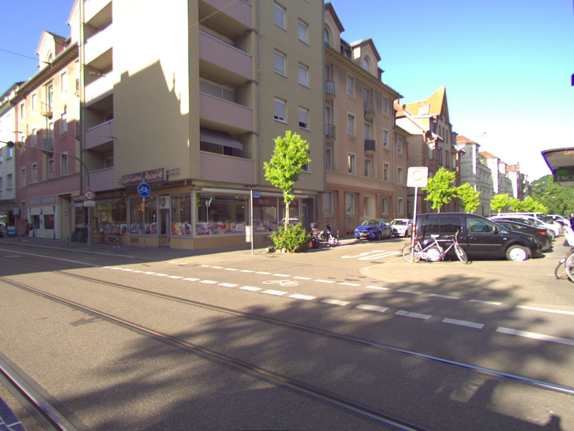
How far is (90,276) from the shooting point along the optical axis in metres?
9.73

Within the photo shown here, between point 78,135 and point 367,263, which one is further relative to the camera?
point 78,135

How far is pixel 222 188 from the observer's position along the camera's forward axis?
18271mm

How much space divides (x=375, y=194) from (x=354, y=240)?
31.9 ft

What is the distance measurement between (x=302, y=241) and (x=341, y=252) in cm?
209

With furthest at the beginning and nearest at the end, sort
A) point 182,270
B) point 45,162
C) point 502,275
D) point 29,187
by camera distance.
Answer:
point 29,187 > point 45,162 > point 182,270 > point 502,275

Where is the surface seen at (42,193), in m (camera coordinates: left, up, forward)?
(21.34, 1.88, 30.22)

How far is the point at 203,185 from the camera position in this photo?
17334mm

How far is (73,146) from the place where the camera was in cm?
2616

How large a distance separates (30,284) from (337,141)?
2343cm

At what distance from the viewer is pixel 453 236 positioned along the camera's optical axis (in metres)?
12.2

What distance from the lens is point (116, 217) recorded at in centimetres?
2975

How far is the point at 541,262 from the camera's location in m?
11.6

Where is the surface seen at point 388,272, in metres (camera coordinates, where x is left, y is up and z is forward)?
(-2.87, -1.58, 10.30)

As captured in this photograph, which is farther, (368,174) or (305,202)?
(368,174)

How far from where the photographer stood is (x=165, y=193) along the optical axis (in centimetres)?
1844

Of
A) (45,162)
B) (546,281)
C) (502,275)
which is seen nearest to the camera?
(546,281)

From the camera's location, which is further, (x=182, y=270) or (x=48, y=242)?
(x=48, y=242)

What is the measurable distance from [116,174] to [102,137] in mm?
3217

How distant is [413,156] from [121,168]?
36.3 metres

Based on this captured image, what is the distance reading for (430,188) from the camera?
36.9 m

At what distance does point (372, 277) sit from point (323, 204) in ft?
57.1

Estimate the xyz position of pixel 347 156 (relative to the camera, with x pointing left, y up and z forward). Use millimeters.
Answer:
(-4902, 4615, 29327)
